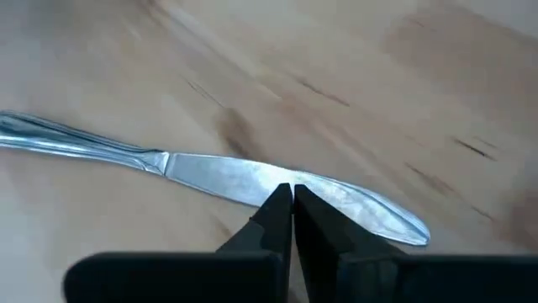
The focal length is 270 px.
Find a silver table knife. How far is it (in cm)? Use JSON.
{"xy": [241, 180], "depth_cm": 11.1}
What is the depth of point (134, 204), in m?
0.114
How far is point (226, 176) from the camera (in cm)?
11.2
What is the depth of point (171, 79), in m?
0.139
